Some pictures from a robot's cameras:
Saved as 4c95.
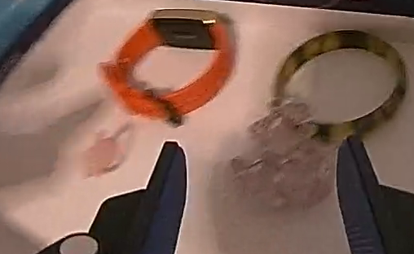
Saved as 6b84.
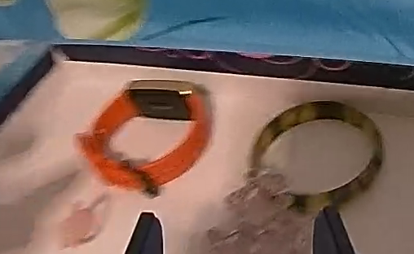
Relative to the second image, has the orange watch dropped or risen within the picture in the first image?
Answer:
Risen
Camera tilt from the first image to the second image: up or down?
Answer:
Up
